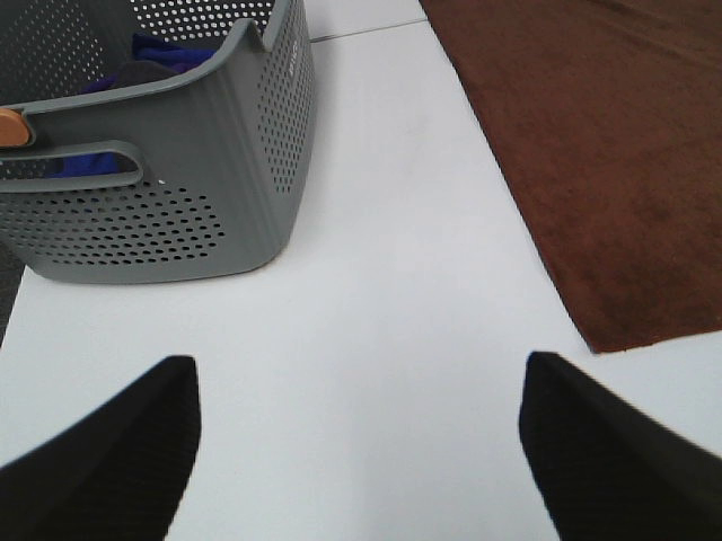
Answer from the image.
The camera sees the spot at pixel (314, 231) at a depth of 19 inches.
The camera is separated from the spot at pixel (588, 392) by 4 inches.
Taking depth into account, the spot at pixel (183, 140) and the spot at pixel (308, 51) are 11 inches apart.
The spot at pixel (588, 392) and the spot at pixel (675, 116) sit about 21 inches from each other.
